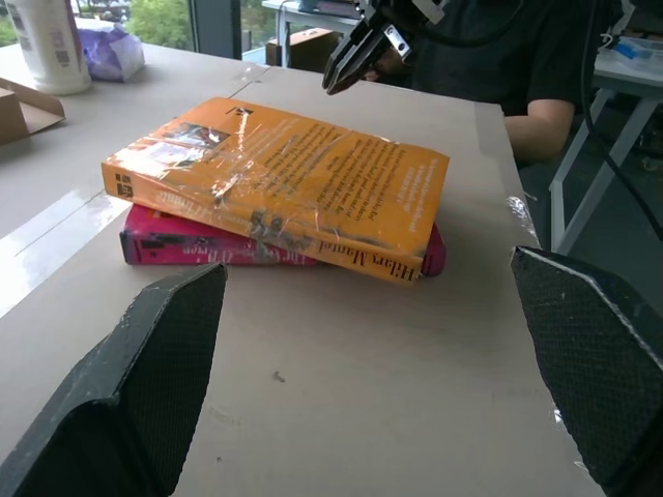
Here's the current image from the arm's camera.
Guess how far the pink book located at [188, 246] is from the lens.
Answer:
267 mm.
Guess how far the point at [605, 389] is from the lens.
Answer:
68 mm.
Guess how far the point at [295, 293] is from the lens.
Answer:
271 mm.
Guess how far the point at [288, 226] is from the lens.
Answer:
245 mm.
Guess how far the point at [503, 189] is from the lens.
Answer:
418 mm.
Guess how far the point at [46, 240] is from the lens.
Answer:
288 mm.
Q: distance between the point at [503, 189] and the pink book located at [188, 246]?
Answer:
316 mm.
